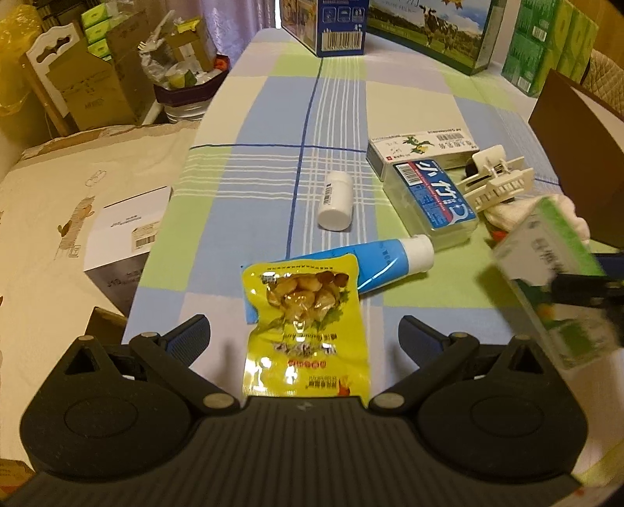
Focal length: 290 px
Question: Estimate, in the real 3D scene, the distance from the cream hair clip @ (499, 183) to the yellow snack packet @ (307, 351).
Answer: About 20.6cm

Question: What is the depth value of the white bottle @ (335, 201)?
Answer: About 22.3cm

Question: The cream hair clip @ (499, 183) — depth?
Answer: About 20.5cm

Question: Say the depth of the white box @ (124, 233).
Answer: About 32.8cm

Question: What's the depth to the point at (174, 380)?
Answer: About 6.5cm

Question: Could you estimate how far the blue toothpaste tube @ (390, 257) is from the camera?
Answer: About 19.9cm

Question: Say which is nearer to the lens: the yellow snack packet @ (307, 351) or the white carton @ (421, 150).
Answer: The yellow snack packet

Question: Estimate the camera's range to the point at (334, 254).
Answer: About 21.1cm

